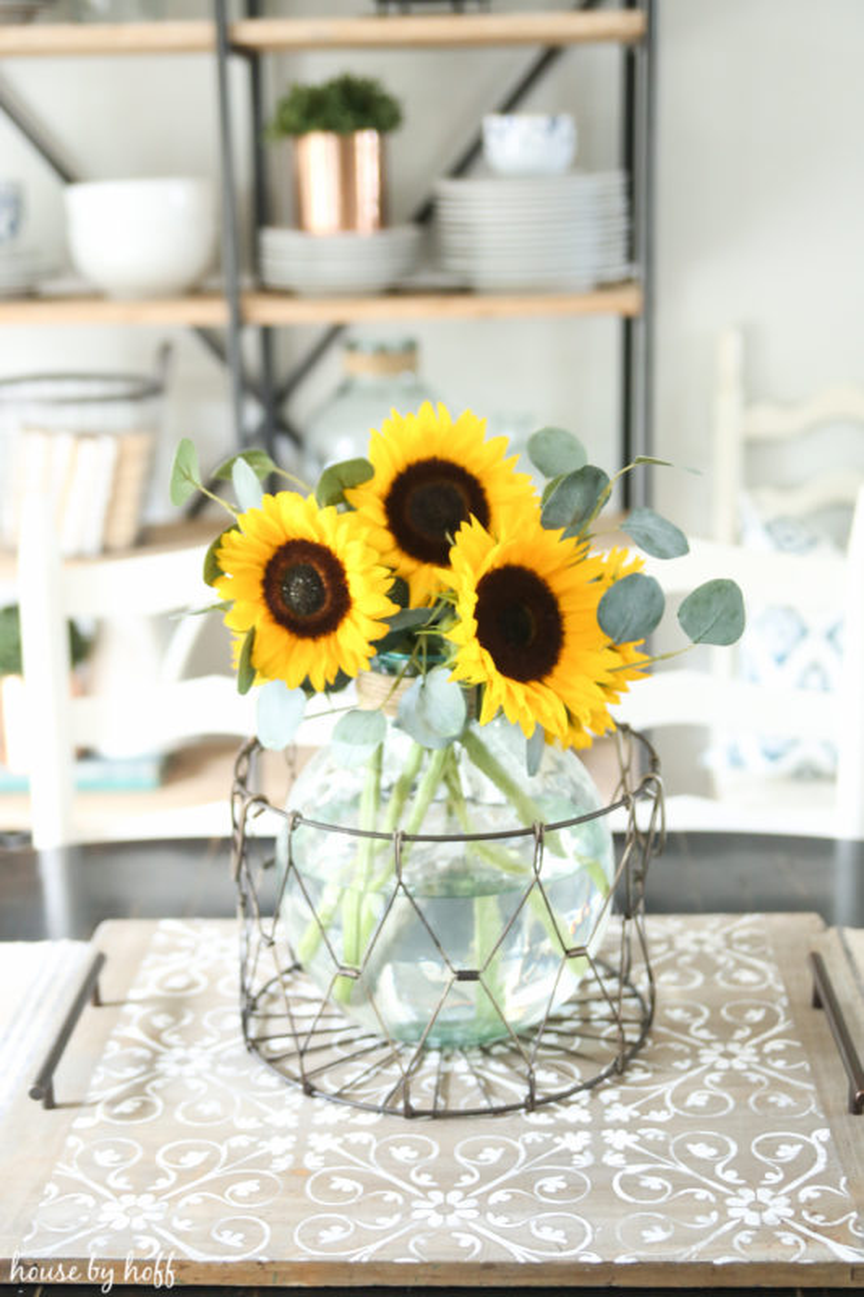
- distance camera the blue and white patterned pillow
- The blue and white patterned pillow sits about 331 cm away.
- Figure out the length of the white plate @ (532, 184).
- around 24 cm
- Planning a pinch grasp on the clear glass vase @ (446, 892): how wide is it?
- Roughly 22 cm.
- Can u tell how long the wire basket @ (456, 1070) is
- Around 29 cm, longest side.
- Can you tell how far the wire basket @ (456, 1070) is from the camera?
- About 160 cm.
